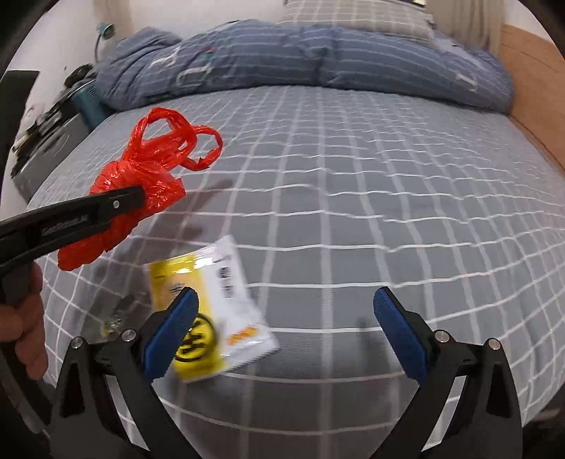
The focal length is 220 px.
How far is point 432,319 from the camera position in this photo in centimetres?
13.9

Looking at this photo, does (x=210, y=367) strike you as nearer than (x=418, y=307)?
Yes

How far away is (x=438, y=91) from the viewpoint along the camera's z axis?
19.76 inches

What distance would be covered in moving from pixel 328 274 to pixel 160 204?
14.9 centimetres

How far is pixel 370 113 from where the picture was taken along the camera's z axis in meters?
0.41

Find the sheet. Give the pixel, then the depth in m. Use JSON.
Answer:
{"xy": [353, 212], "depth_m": 0.211}

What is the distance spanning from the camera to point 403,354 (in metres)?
0.07

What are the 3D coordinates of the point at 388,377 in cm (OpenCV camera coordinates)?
(6.9, 10.2, 11.3)

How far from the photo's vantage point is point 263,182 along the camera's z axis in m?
0.25

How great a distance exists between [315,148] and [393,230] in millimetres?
170

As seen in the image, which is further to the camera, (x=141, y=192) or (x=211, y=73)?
(x=211, y=73)

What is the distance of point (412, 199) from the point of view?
222 mm

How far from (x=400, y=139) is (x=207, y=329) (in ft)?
1.29

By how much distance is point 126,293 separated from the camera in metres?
0.16

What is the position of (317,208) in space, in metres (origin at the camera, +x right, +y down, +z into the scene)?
(0.029, -0.022, 0.215)

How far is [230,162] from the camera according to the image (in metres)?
0.28

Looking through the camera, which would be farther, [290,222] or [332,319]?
[290,222]

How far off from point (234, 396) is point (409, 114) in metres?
0.61
